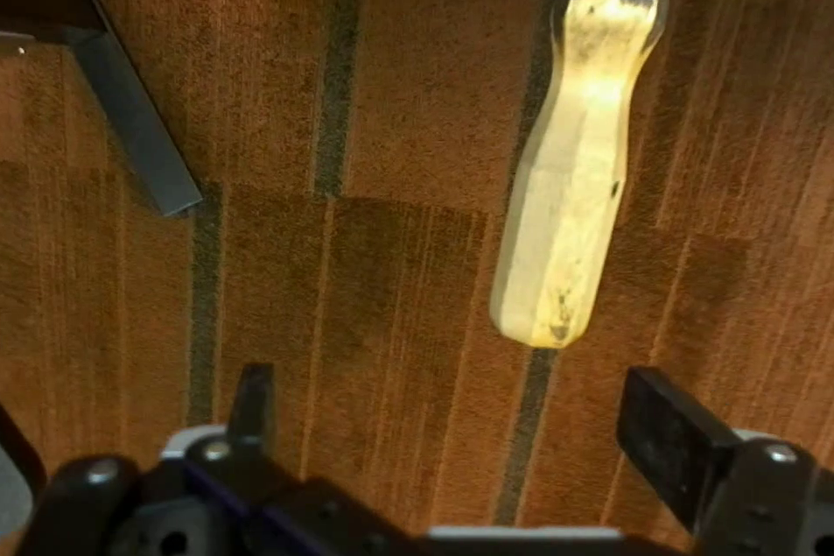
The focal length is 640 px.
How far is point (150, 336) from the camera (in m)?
1.163
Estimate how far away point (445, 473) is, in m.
1.278
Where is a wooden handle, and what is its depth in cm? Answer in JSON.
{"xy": [565, 200], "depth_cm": 21.7}
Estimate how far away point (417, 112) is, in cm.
103.3
